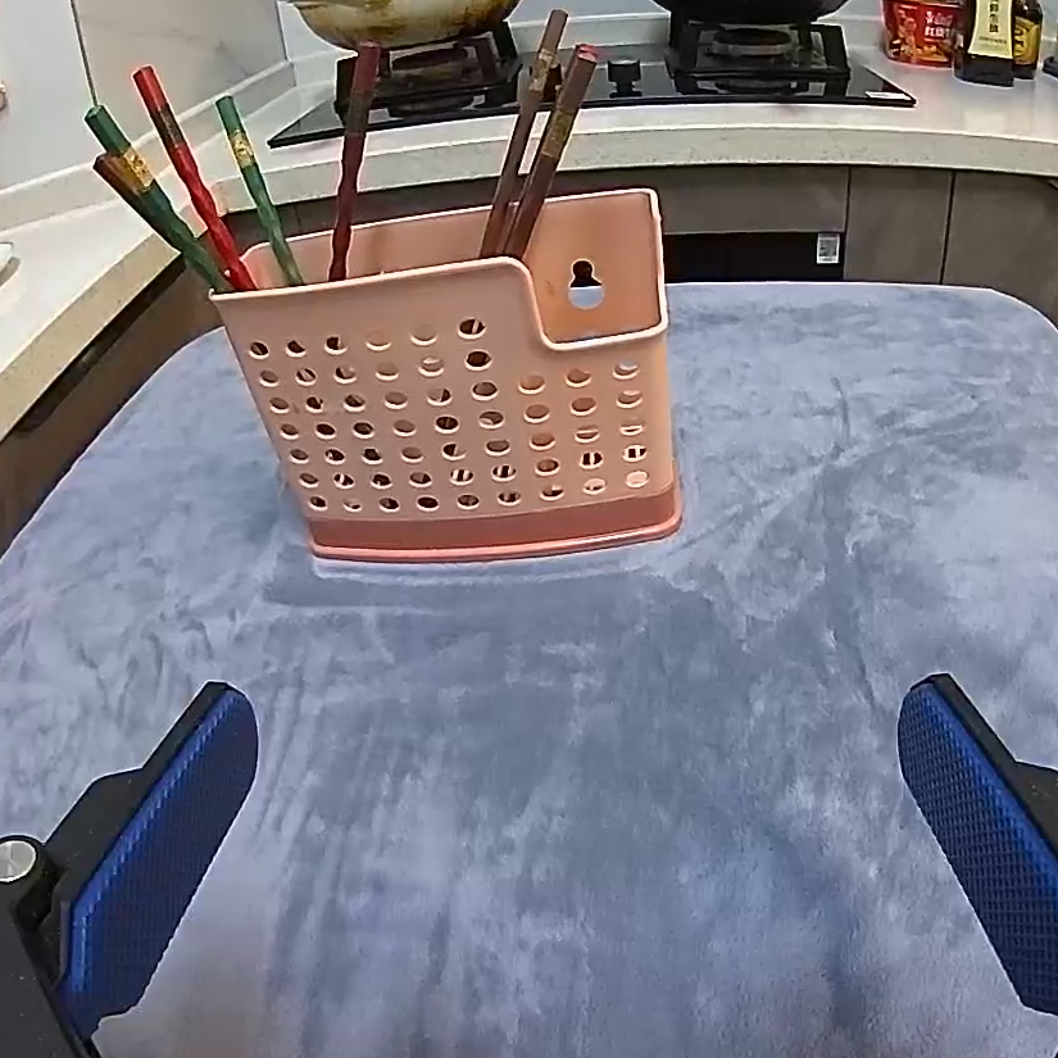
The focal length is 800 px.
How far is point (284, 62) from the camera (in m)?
1.199
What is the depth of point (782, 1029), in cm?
19.0
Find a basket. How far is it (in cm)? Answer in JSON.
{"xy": [448, 403], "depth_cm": 32.1}
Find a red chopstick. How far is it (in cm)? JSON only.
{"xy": [141, 78], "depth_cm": 25.6}
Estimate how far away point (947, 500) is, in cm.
36.2
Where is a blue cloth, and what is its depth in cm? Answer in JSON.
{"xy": [576, 947], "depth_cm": 22.2}
